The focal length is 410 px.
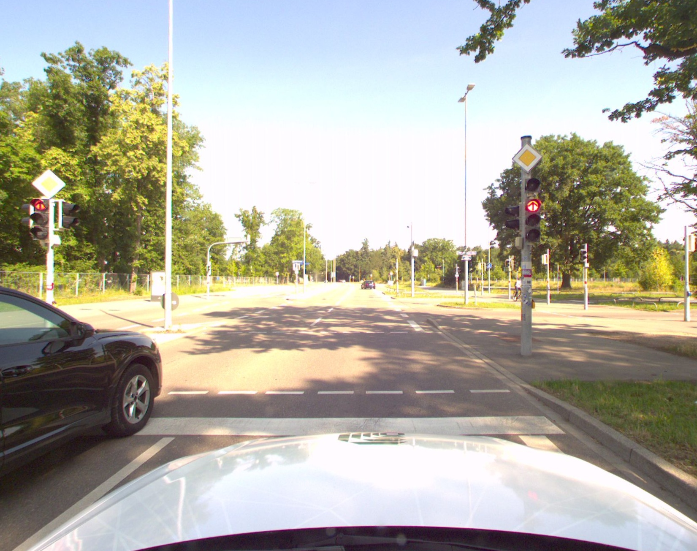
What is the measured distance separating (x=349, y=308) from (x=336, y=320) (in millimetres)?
6111

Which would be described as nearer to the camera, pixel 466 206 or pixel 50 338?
pixel 50 338

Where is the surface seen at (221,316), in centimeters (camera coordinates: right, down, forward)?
(-560, 180, 1836)

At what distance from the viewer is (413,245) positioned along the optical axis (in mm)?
33031

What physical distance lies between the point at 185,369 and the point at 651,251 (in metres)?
52.9

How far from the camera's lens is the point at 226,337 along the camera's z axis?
11490 mm

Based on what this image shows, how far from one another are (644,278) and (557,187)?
1387 cm

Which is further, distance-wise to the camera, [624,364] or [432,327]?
[432,327]

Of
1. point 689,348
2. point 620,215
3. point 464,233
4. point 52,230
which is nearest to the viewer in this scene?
point 689,348

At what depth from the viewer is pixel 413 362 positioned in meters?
7.45

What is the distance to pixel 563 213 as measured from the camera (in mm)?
56117

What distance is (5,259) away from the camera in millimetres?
31458

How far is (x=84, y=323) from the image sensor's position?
11.7 ft

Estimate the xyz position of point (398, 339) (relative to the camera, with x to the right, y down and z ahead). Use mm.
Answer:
(1288, 1613, 10319)

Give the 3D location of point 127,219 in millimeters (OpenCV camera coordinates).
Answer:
(-21699, -5406, 41400)

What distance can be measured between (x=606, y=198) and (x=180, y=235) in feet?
170

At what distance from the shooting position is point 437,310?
2027 cm

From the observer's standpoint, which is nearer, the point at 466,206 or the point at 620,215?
the point at 466,206

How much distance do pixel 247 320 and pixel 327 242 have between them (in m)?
59.8

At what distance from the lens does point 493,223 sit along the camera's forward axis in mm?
57040

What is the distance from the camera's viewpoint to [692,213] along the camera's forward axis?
25.1m

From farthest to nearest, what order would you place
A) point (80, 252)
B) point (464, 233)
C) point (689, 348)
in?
point (80, 252) > point (464, 233) > point (689, 348)

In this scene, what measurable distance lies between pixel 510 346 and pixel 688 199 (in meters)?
23.7
